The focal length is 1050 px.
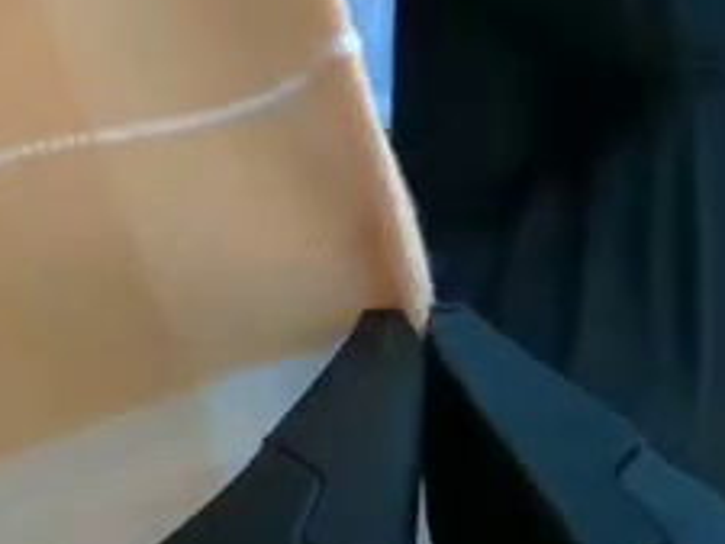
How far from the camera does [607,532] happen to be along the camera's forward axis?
6.4 centimetres

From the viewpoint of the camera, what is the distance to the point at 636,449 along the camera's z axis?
7.5 centimetres

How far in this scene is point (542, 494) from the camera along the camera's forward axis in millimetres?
68

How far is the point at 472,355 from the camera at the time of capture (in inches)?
3.64

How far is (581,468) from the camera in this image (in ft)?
0.236

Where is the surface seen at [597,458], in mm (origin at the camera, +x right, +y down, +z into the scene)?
(16, 13, 74)

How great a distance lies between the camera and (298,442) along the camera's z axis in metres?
0.075

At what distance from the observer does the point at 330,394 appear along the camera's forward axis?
8.3 cm

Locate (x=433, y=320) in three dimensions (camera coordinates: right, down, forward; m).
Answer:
(0.007, 0.005, 0.103)

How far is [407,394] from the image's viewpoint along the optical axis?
0.275 ft

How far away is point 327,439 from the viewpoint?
75 mm
